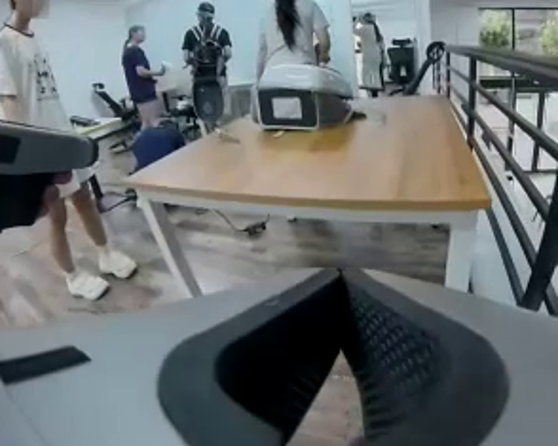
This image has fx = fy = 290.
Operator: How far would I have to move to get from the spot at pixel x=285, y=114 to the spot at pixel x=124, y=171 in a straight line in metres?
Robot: That's roughly 3.13 metres.
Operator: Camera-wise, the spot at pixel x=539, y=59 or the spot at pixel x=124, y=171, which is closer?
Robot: The spot at pixel x=539, y=59 is closer.
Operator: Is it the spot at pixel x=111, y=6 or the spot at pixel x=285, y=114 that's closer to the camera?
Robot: I'd say the spot at pixel x=285, y=114.
